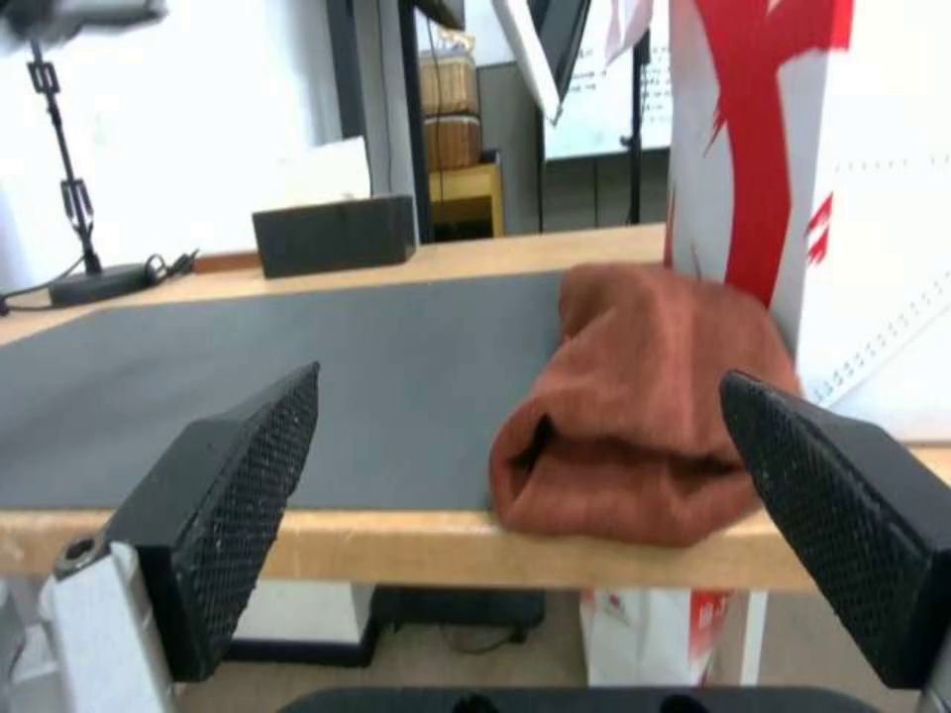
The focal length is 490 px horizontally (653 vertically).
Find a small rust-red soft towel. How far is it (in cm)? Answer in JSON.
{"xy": [615, 449], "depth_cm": 19.4}
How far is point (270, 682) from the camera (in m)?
1.11
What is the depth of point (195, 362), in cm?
41.7
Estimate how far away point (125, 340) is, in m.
0.52
